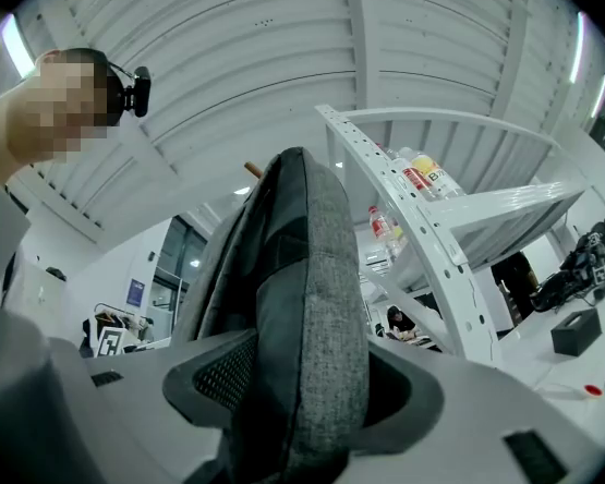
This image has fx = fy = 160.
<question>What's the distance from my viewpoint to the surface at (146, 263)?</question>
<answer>approximately 2476mm</answer>
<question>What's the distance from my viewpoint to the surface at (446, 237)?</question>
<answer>approximately 161mm</answer>
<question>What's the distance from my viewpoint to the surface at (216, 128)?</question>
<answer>approximately 1127mm</answer>
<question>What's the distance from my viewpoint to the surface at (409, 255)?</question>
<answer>approximately 298mm</answer>
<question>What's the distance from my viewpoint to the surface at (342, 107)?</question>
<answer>approximately 1149mm</answer>
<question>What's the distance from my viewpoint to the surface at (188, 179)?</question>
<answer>approximately 1398mm</answer>
